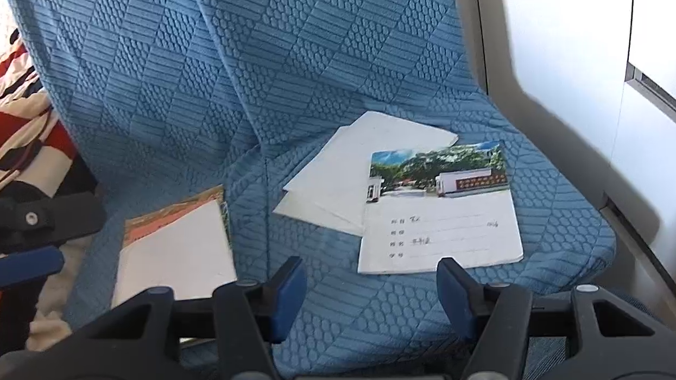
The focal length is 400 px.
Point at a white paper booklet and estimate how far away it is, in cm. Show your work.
Position in the image: (435, 205)
Edges: (365, 215), (512, 202)
Size in the image = sqrt((512 - 365)^2 + (215 - 202)^2) = 148 px
True size ≈ 17.0 cm
Distance = focal length * true size / size in the image = 400 * 17.0 / 148 = 45.9 cm
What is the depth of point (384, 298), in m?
0.38
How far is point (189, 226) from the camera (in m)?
0.47
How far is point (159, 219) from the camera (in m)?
0.53
